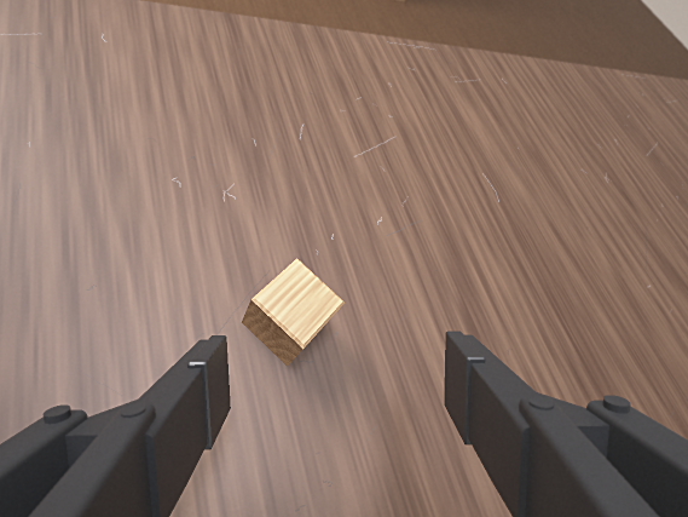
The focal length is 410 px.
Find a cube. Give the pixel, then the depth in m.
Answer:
(290, 311), 0.164 m

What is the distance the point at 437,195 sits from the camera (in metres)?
0.271

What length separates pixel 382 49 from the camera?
1.092 feet

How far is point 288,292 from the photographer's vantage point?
0.551 ft

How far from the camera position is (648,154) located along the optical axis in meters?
0.407

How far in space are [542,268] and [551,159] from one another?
0.119m

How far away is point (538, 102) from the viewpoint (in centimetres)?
38.1

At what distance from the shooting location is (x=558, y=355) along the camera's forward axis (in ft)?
0.791

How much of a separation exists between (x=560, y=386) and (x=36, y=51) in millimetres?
335

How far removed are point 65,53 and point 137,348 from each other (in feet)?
0.564

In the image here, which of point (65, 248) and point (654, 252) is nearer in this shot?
point (65, 248)

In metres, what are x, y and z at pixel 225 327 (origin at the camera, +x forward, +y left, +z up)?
(0.181, 0.052, -0.030)

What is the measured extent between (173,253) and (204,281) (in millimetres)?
20

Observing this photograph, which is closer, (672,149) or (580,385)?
(580,385)

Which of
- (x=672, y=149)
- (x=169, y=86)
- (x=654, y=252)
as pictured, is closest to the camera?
(x=169, y=86)

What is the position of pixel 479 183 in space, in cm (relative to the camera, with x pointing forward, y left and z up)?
(29.2, -9.5, 5.3)

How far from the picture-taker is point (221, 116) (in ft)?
0.781

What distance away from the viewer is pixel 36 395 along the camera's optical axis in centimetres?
14.5
